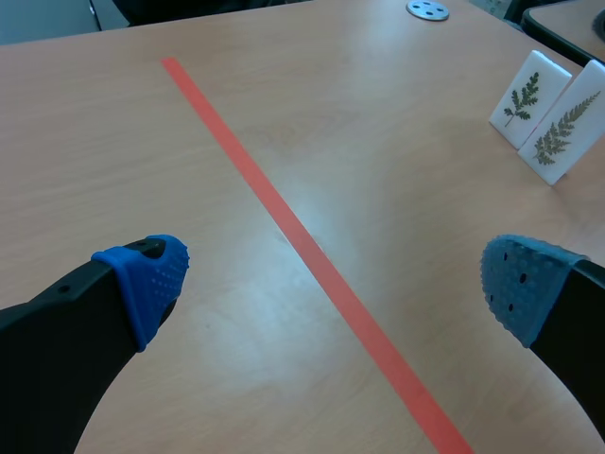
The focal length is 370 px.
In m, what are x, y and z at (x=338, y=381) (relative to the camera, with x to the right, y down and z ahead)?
(0.023, 0.100, 0.251)

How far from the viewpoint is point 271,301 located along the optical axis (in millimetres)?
281

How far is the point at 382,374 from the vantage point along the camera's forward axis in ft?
0.845

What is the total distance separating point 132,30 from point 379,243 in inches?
16.85

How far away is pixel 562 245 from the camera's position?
1.160 feet

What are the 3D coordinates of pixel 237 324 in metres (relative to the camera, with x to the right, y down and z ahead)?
(-0.049, 0.065, 0.267)

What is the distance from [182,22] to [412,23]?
357mm

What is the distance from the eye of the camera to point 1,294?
0.849ft

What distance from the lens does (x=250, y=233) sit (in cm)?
31.5

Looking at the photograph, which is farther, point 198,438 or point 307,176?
point 307,176

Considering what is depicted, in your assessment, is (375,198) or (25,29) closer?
(375,198)

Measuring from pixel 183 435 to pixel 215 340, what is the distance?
6.0 cm

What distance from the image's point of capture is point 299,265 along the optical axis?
0.990 ft

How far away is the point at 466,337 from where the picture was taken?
28.1 cm

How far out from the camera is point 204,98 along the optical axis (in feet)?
1.359

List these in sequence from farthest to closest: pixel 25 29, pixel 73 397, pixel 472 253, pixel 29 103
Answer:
1. pixel 25 29
2. pixel 29 103
3. pixel 472 253
4. pixel 73 397

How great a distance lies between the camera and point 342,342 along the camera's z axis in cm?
26.8

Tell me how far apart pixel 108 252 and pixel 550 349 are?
4.26 inches

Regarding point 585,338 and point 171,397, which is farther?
point 171,397

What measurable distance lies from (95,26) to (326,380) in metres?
1.064

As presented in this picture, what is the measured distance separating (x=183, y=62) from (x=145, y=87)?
0.066 meters

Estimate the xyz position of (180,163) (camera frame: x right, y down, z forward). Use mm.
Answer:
(-118, -67, 350)

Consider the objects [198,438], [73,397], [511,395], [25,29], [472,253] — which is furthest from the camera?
[25,29]
